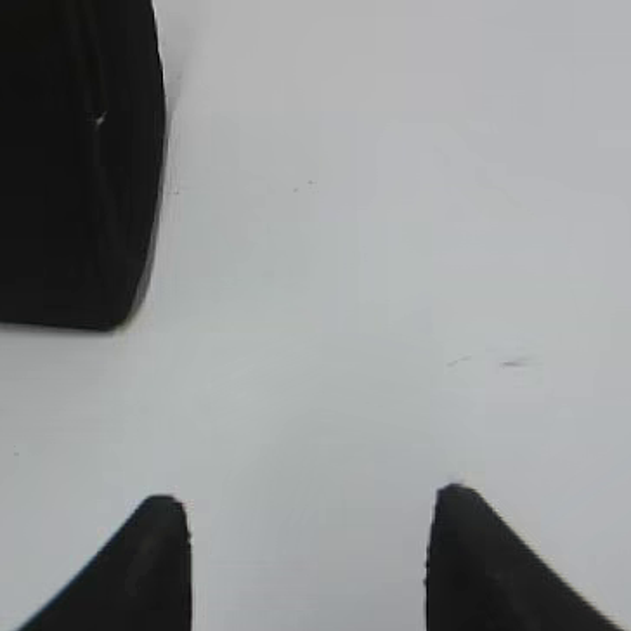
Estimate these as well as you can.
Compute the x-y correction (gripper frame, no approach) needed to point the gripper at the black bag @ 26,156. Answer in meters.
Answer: Left: 0.099 m; up: 0.021 m.
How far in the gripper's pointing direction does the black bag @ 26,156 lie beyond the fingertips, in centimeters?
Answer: 21.6 cm.
